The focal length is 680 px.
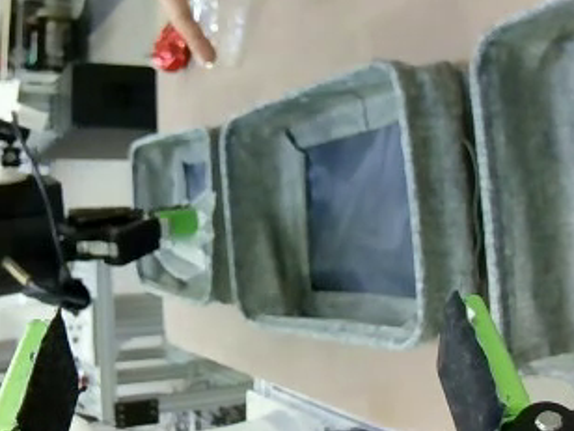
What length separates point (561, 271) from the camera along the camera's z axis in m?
0.434

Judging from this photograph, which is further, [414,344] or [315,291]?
[315,291]

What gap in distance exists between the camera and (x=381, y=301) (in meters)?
0.634

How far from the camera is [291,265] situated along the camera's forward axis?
28.92 inches

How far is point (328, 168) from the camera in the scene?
69.9 centimetres

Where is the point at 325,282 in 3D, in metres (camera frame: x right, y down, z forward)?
(0.040, 0.070, 0.711)

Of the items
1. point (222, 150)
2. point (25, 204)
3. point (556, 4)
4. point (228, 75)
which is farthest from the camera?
point (228, 75)

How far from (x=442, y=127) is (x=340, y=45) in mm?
228

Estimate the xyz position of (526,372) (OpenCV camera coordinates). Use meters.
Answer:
(0.148, 0.098, 0.396)

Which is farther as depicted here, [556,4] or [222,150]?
[222,150]

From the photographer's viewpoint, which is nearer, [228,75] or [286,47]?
[286,47]

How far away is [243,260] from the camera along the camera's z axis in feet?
2.359

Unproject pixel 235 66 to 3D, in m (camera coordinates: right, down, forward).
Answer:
(-0.067, -0.198, 0.892)

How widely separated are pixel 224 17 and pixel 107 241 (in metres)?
0.503

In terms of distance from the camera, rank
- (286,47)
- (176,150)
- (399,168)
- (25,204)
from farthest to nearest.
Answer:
1. (176,150)
2. (286,47)
3. (399,168)
4. (25,204)

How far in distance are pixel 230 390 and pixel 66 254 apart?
2011 millimetres

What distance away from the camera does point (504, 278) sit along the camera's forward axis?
1.348ft

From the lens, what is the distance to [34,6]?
4.417 meters

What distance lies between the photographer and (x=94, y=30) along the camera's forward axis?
181.10 inches

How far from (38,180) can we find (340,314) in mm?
331

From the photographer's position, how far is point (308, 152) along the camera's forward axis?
2.389ft

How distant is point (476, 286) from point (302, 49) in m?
0.364

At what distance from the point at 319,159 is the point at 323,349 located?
20.5cm
